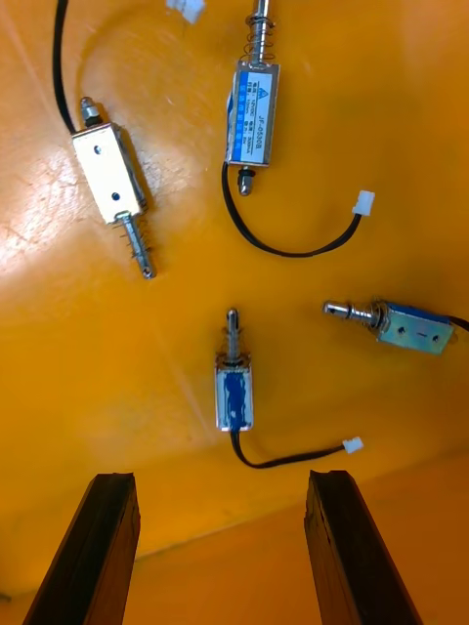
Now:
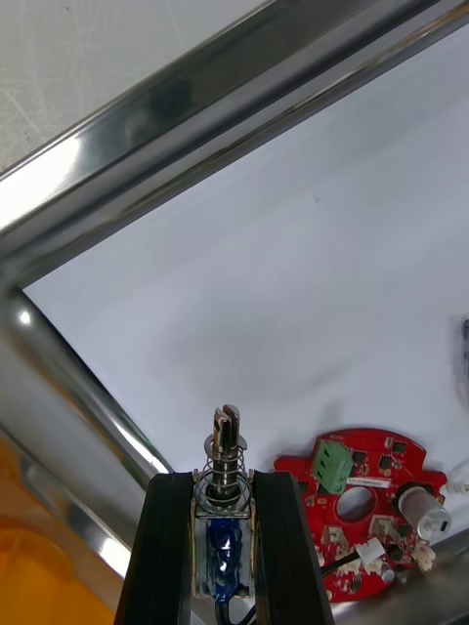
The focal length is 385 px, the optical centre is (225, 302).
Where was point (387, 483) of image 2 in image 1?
out of view
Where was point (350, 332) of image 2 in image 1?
out of view
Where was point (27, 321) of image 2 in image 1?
out of view
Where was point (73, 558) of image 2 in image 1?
out of view
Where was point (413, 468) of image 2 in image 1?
out of view
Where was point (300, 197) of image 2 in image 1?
out of view
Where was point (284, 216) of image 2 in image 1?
out of view
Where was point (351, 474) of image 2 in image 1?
out of view
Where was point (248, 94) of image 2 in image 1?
out of view
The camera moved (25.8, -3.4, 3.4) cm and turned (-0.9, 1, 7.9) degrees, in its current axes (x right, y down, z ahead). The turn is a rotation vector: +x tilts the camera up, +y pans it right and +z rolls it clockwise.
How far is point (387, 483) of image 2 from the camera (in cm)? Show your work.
Same point in image 1: out of view, so can't triangulate
Depth ≈ 17.2 cm
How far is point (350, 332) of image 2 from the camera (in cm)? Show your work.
Same point in image 1: out of view, so can't triangulate
Depth ≈ 14.9 cm
